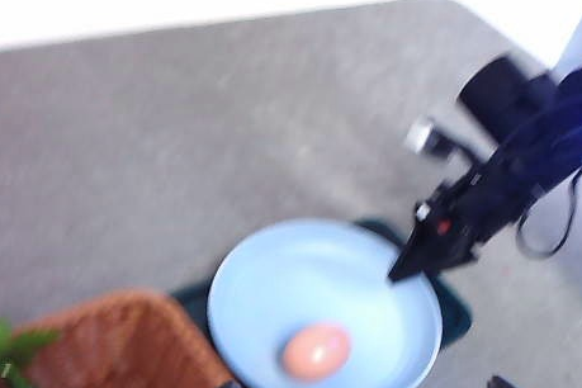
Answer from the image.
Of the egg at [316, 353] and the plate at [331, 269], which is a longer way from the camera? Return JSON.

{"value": "plate"}

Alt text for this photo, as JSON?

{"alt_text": "A blurry view of a dark robot arm over a pale blue plate holding an egg-shaped object, beside a woven basket."}

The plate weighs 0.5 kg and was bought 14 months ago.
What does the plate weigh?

The plate weighs 0.5 kg.

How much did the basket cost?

I can't tell the basket's price from a photo.

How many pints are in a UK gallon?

There are 8 pints in a UK gallon.

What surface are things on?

They are on a plain grey surface.

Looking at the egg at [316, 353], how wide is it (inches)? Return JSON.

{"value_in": 2.3}

